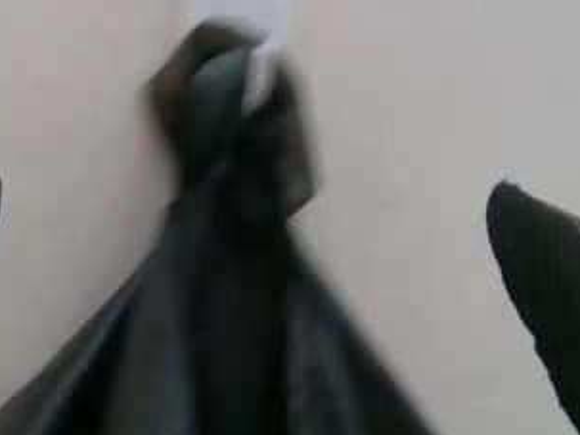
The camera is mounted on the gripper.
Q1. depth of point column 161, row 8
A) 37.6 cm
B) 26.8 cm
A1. B)

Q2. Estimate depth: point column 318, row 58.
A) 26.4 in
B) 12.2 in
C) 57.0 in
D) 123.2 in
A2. B)

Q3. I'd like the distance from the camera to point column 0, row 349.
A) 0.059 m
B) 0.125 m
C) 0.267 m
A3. C)

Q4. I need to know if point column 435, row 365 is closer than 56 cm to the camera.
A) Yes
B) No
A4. A)

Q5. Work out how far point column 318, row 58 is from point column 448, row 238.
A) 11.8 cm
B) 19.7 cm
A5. A)

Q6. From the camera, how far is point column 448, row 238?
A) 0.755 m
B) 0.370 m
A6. B)

